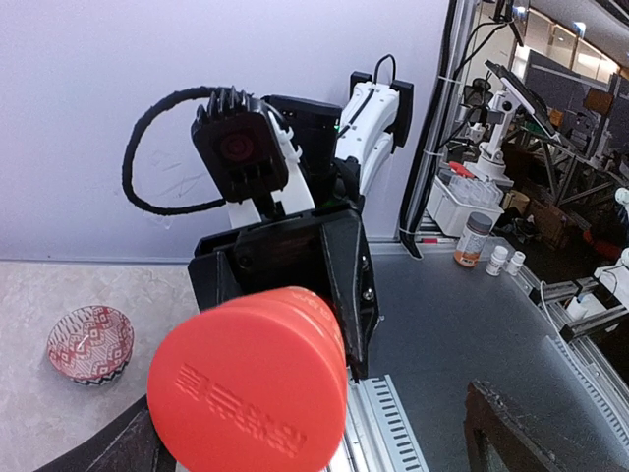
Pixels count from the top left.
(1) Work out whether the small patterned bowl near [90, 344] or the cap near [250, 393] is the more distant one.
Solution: small patterned bowl
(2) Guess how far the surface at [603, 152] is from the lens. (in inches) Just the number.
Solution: 88.0
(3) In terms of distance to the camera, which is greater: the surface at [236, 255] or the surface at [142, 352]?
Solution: surface at [142, 352]
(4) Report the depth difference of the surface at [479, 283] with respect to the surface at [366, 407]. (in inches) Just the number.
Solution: 9.9
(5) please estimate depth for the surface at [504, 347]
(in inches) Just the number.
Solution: 19.6
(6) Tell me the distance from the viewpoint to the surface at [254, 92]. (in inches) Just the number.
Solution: 20.7
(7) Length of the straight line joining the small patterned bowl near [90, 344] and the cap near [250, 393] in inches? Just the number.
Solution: 17.1
